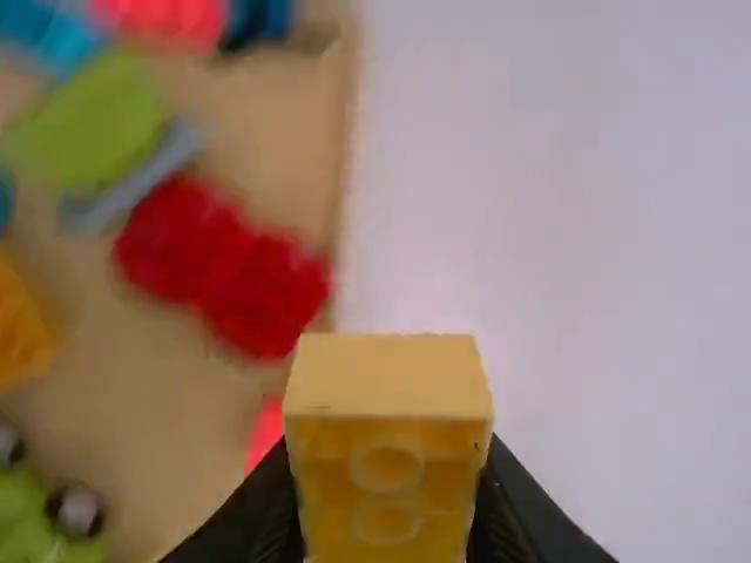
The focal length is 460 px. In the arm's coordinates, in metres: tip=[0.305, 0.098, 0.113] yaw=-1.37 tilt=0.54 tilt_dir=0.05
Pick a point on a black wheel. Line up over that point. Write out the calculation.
Black wheel: pixel (74, 507)
Where the gripper would land: (387, 452)
Offset right in the picture ≈ -0.139 m
Offset up in the picture ≈ -0.062 m
Picture right, in the arm's axes = (cos(yaw), sin(yaw)) = (cos(-1.37), sin(-1.37)) = (0.199, -0.980)
Picture up, in the arm's axes = (-sin(yaw), cos(yaw)) = (0.980, 0.199)
Move = offset right × picture right + offset up × picture up = -0.139 × (0.199, -0.980) + (-0.062) × (0.980, 0.199) = (-0.088, 0.124) m
Target = tip + move = (0.305, 0.098) + (-0.088, 0.124) = (0.217, 0.222) m
Length of the move = √((-0.088)² + 0.124²) = 0.152 m
Lined up to begin with (within 0.02 m)? 0.152 ≥ 0.02, so no
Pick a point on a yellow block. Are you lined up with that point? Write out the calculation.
Yellow block: pixel (29, 345)
Where the gripper would land: (387, 452)
Offset right in the picture ≈ -0.148 m
Offset up in the picture ≈ 0.017 m
Picture right, in the arm's axes = (cos(yaw), sin(yaw)) = (cos(-1.37), sin(-1.37)) = (0.199, -0.980)
Picture up, in the arm's axes = (-sin(yaw), cos(yaw)) = (0.980, 0.199)
Move = offset right × picture right + offset up × picture up = -0.148 × (0.199, -0.980) + 0.017 × (0.980, 0.199) = (-0.013, 0.148) m
Target = tip + move = (0.305, 0.098) + (-0.013, 0.148) = (0.292, 0.246) m
Length of the move = √((-0.013)² + 0.148²) = 0.149 m
Lined up (within 0.02 m)? 0.149 ≥ 0.02, so no
